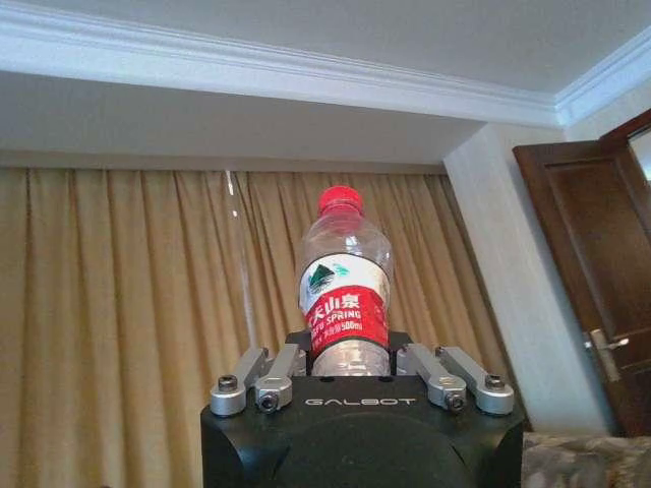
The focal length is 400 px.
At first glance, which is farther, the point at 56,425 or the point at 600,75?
the point at 600,75

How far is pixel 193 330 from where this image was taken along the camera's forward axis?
2.020 m

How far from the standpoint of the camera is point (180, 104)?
1659 millimetres

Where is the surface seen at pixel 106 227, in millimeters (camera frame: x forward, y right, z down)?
(2013, -1117, -111)

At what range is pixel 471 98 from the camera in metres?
2.325

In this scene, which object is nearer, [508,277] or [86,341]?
[86,341]

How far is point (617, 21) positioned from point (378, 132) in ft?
4.328

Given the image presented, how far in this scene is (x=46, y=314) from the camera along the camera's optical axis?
1784 millimetres

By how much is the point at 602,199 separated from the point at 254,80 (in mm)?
1909

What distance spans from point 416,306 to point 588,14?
1830 mm

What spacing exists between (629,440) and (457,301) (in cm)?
168.0

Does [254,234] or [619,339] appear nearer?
[619,339]

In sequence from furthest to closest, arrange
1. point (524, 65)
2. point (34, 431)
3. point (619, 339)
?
point (524, 65) → point (619, 339) → point (34, 431)

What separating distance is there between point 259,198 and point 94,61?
1163 millimetres

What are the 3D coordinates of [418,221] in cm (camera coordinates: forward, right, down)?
(294.9, 67.1, -20.6)

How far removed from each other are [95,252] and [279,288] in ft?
3.141

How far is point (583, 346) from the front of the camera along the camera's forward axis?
6.277 ft

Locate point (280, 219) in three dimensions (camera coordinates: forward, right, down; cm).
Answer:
(247.5, -29.0, -18.5)

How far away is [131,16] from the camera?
147.7 cm

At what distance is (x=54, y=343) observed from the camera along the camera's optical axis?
5.773ft

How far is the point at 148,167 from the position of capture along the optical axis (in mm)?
2168

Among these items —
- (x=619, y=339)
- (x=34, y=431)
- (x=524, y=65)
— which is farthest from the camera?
(x=524, y=65)

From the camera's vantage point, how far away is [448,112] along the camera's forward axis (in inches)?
86.23
